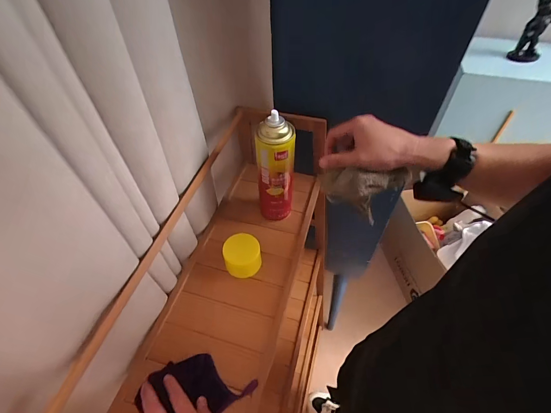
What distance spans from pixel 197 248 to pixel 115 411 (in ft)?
0.942

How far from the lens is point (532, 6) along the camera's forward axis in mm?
1420

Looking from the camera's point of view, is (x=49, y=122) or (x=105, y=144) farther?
(x=105, y=144)

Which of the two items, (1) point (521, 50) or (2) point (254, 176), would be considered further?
(1) point (521, 50)

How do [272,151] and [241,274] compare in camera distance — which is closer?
[272,151]

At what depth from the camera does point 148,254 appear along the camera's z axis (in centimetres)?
46.6

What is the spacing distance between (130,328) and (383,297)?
128.1 cm

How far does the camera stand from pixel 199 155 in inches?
21.04

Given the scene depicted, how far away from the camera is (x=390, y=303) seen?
4.970 ft

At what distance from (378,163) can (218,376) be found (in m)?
0.408

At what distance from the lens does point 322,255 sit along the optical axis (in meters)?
1.009

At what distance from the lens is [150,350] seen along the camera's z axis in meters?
0.492

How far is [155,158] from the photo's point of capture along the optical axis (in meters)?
0.400

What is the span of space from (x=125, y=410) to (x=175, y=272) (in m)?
0.219

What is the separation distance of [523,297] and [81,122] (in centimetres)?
43.3

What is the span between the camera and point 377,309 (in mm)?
1515

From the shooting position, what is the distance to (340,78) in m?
0.389

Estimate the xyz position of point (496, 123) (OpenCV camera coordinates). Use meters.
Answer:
(1.111, -0.416, 1.531)

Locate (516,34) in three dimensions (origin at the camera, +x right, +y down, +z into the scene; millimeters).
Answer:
(1175, -840, 1485)

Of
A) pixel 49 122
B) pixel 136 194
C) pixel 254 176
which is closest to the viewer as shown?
pixel 49 122

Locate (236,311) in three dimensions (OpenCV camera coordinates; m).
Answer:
(-0.069, 0.186, 0.538)

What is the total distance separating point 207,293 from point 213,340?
0.277 ft

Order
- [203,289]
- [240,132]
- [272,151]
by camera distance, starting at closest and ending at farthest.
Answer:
[272,151] → [203,289] → [240,132]
